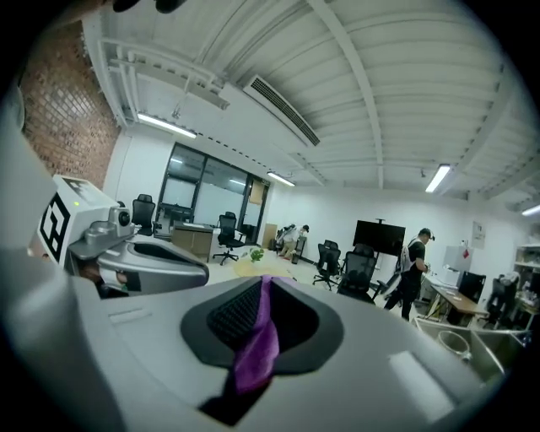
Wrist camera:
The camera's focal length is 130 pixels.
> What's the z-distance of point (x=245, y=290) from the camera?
~8.2 centimeters.
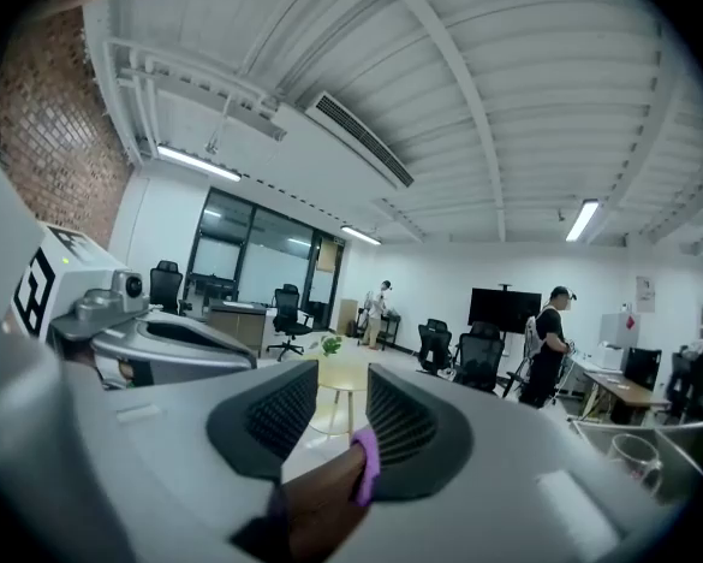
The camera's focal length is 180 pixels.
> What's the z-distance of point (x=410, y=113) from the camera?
~145.2 centimeters.
